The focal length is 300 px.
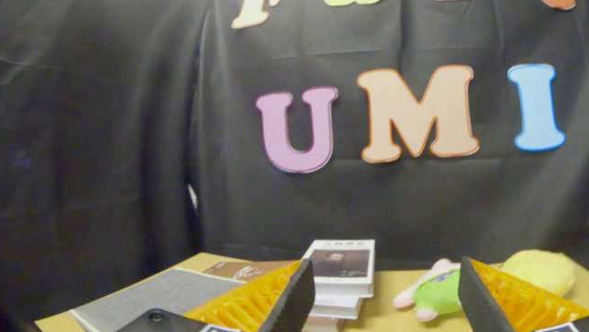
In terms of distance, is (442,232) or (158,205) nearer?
(442,232)

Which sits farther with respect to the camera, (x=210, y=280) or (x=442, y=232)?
(x=442, y=232)

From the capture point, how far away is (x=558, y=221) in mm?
630

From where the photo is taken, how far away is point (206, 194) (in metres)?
1.21

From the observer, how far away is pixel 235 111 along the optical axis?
3.798 ft

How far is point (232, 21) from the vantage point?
1177 millimetres

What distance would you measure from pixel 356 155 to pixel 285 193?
311 millimetres

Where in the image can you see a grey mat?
[147,302]

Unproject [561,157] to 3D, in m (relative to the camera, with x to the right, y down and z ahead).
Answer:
(0.798, -0.018, 0.645)

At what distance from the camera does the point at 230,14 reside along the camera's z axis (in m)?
1.18

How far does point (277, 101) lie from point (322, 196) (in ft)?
1.39

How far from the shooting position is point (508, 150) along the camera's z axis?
29.01 inches

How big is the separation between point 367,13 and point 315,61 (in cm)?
27.8

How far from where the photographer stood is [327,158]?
1.01 metres

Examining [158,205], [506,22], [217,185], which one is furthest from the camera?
[217,185]

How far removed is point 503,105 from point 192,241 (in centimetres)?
129.3

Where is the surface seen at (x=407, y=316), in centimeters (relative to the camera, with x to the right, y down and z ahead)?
(19.8, 35.8, 50.6)

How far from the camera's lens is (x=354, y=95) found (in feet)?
3.12
